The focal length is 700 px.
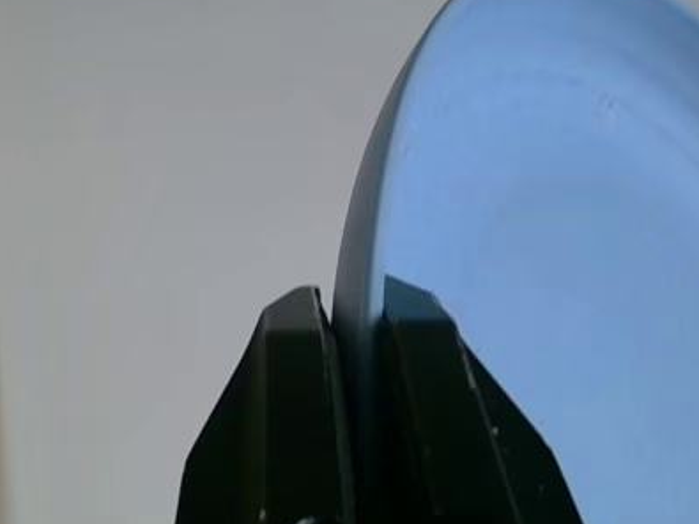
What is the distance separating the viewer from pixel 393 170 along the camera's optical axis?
0.09 metres

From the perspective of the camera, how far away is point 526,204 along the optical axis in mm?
148

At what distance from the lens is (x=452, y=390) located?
7.1cm

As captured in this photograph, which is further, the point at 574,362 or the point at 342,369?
the point at 574,362

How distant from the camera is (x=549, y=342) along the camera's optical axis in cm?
14.0

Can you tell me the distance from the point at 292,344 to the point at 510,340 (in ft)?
0.23

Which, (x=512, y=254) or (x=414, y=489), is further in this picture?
(x=512, y=254)

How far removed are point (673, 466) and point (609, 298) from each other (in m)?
0.04

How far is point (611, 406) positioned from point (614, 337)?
16mm

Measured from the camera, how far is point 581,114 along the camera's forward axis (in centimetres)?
16.6

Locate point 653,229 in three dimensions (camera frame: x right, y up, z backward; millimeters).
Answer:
(72, 8, -174)

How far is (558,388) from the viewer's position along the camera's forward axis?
0.14 metres

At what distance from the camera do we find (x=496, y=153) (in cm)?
14.5

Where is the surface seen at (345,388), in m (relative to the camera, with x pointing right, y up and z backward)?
(-0.001, -0.014, -0.080)

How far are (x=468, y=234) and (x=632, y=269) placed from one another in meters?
0.05

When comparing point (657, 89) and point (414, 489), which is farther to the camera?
point (657, 89)

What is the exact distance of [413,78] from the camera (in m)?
0.11

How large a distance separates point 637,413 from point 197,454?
111mm

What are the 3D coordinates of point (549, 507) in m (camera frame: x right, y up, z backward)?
(0.018, -0.022, -0.066)

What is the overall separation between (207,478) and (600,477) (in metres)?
0.10

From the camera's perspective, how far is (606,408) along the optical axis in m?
0.14
